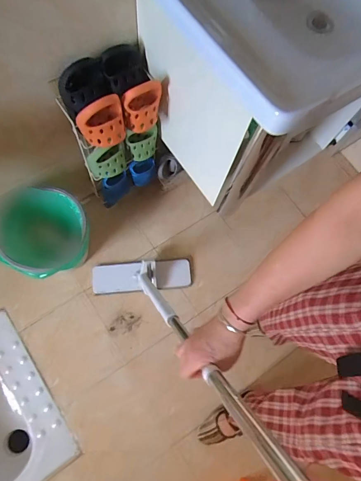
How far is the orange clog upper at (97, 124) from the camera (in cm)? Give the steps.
Edge pixels: (106, 96), (106, 148)
Physical size ≈ 12.3 cm
Apparent size = 148 - 96 = 52 px
Focal length ≈ 320 px
Distance = focal length × physical size / apparent size = 320 × 12.3 / 52 = 75.7 cm
